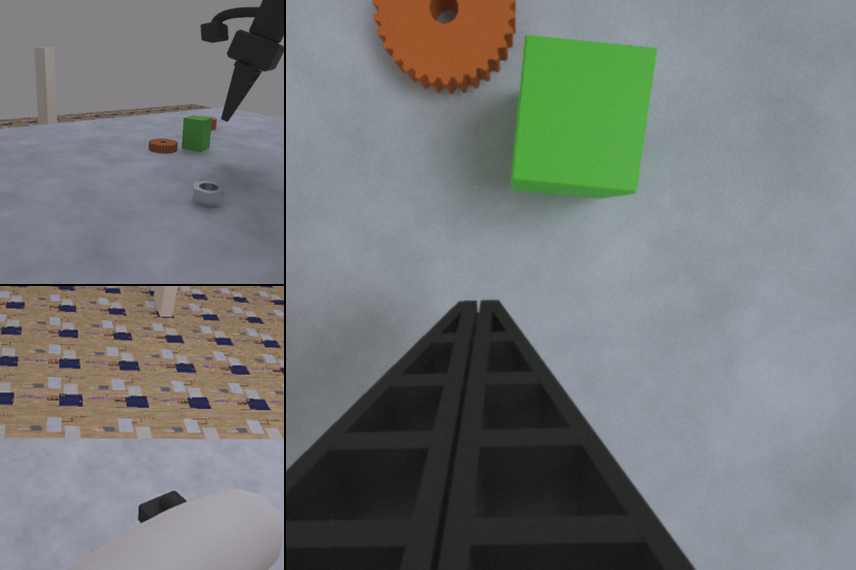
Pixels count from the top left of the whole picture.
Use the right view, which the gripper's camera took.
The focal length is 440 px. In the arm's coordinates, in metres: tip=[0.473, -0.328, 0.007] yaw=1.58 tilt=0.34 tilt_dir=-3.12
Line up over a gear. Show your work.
Gear: at (447, 44)
Going straight down, the gripper lands at: (491, 281)
Error right in the picture ~ -0.012 m
Error up in the picture ~ 0.084 m
Picture right, in the arm's axes = (cos(yaw), sin(yaw)) = (cos(1.58), sin(1.58)) = (-0.009, 1.000)
Picture up, in the arm's axes = (-sin(yaw), cos(yaw)) = (-1.000, -0.009)
Move = error right * picture right + error up * picture up = -0.012 * (-0.009, 1.000) + 0.084 * (-1.000, -0.009) = (-0.084, -0.013) m
Goal = tip + move = (0.473, -0.328) + (-0.084, -0.013) = (0.389, -0.341) m
Length of the move = sqrt((-0.084)**2 + (-0.013)**2) = 0.085 m
Lined up before moving (within 0.02 m)? 0.085 >= 0.02, so no
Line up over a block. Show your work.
Block: at (581, 116)
Going straight down, the gripper lands at: (491, 281)
Error right in the picture ~ 0.027 m
Error up in the picture ~ 0.052 m
Picture right, in the arm's axes = (cos(yaw), sin(yaw)) = (cos(1.58), sin(1.58)) = (-0.009, 1.000)
Picture up, in the arm's axes = (-sin(yaw), cos(yaw)) = (-1.000, -0.009)
Move = error right * picture right + error up * picture up = 0.027 * (-0.009, 1.000) + 0.052 * (-1.000, -0.009) = (-0.052, 0.027) m
Goal = tip + move = (0.473, -0.328) + (-0.052, 0.027) = (0.421, -0.301) m
Length of the move = sqrt((-0.052)**2 + 0.027**2) = 0.059 m
Lined up before moving (within 0.02 m)? 0.059 >= 0.02, so no
